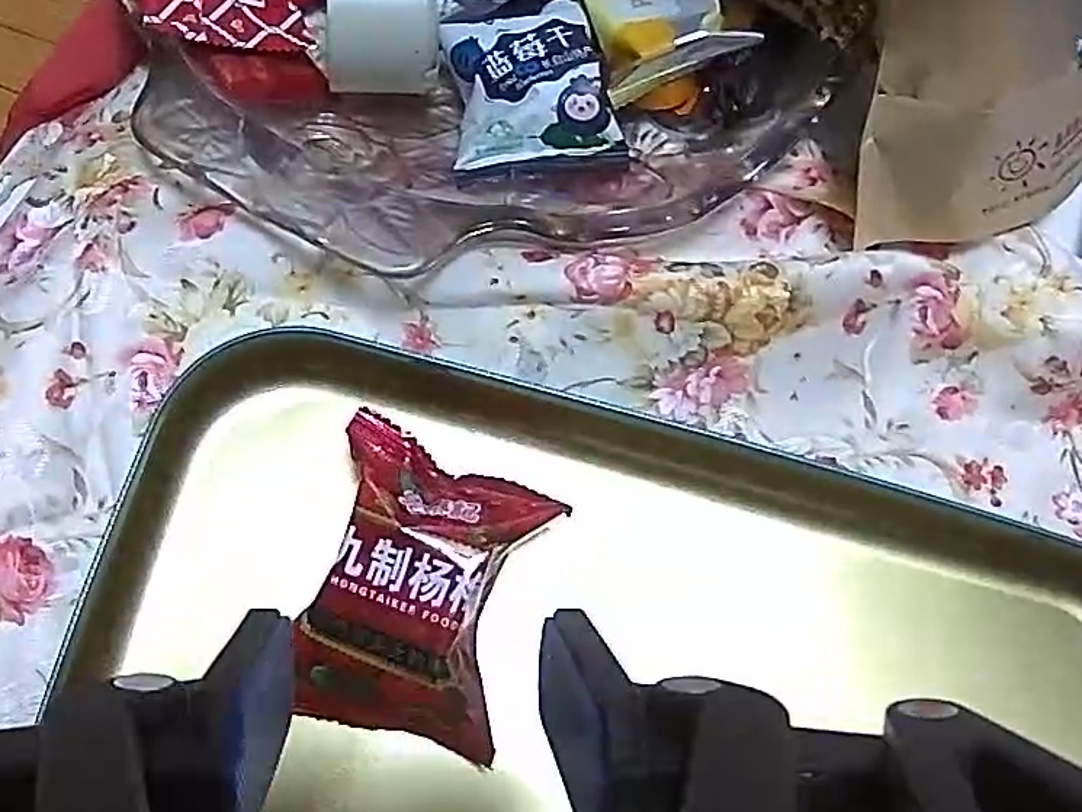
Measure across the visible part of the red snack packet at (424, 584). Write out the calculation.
True size ~ 6.6 cm
Edges: (384, 727), (455, 477)
Size in the image = sqrt((455 - 384)**2 + (727 - 477)**2) = 260 px
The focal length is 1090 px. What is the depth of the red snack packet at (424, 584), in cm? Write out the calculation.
Distance from the camera = focal length * true size / size in the image = 1090 * 6.6 / 260 = 27.7 cm
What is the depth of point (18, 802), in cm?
9.1
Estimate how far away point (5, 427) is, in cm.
28.8
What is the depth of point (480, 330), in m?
0.301
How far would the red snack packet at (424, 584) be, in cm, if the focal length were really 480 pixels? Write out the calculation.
Distance from the camera = focal length * true size / size in the image = 480 * 6.6 / 260 = 12.2 cm
